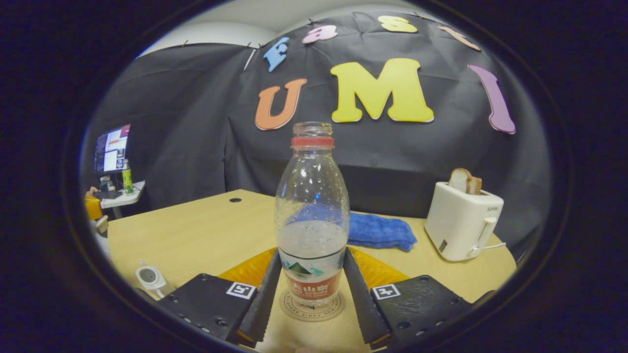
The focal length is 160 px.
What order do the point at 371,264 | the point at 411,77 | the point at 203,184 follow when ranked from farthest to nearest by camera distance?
the point at 203,184
the point at 411,77
the point at 371,264

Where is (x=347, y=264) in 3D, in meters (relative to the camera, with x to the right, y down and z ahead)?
(0.027, 0.082, 0.115)

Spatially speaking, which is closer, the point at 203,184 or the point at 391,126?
the point at 391,126

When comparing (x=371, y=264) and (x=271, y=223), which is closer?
(x=371, y=264)

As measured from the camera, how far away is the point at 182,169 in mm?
757

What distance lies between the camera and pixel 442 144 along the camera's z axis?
33.1 cm

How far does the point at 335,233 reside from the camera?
10.3cm

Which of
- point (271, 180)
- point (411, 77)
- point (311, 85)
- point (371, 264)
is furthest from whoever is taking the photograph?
point (271, 180)

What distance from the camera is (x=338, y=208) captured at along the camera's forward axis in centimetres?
10.4

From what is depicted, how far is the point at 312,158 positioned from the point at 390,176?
1.323ft

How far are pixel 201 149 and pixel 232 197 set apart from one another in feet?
1.72

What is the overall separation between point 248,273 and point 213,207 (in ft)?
1.88

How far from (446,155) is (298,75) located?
2.452ft

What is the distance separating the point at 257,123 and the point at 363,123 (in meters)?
0.57

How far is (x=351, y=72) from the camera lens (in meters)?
0.46

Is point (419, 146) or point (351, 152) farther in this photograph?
point (351, 152)

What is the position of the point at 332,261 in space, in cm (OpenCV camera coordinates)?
(1.3, 7.0, 10.5)

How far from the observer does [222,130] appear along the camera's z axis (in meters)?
0.94

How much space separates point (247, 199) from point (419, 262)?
0.69 meters

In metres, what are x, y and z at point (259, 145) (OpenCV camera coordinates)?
(-0.281, -0.198, 0.746)

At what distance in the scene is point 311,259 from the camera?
0.10 meters

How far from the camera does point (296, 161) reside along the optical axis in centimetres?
10.7

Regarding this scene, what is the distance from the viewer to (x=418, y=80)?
33.0 centimetres
